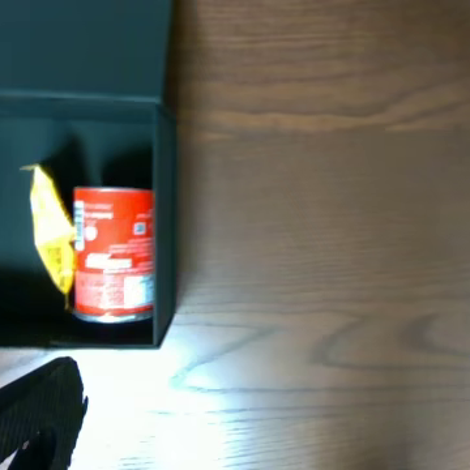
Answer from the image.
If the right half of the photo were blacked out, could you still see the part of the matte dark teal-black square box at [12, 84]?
yes
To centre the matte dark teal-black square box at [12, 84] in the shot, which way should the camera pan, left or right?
left
